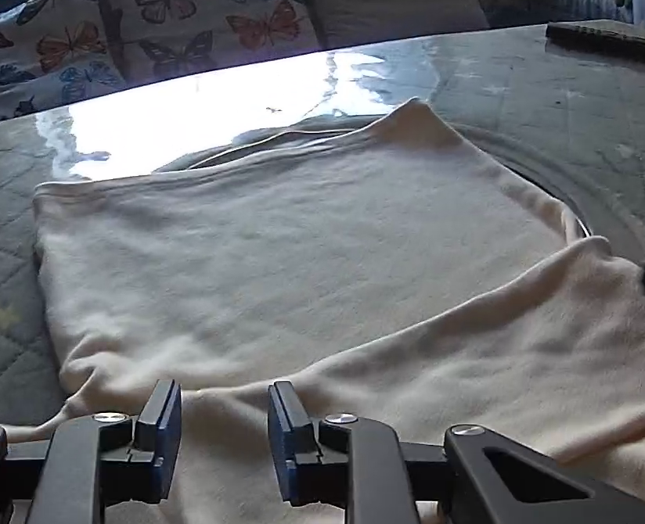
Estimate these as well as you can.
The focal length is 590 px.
Query: how far away is point <632, 19> from the camera in this shot
(A) 3.015 m
(B) 1.574 m
Result: (B) 1.574 m
Query: More than 0.2 m between the camera and point <31, 246>?
(A) No
(B) Yes
Result: (B) Yes
Query: Tell me the distance between the camera and point <425, 62>.
(A) 0.573 m
(B) 0.341 m
(C) 0.203 m
Result: (A) 0.573 m
Query: hey which is further back, point <216, 522> or point <612, 187>
(A) point <612, 187>
(B) point <216, 522>
Result: (A) point <612, 187>
Query: Who is nearer to the camera, point <274, 7> or point <481, 225>?
(A) point <274, 7>
(B) point <481, 225>
Result: (B) point <481, 225>
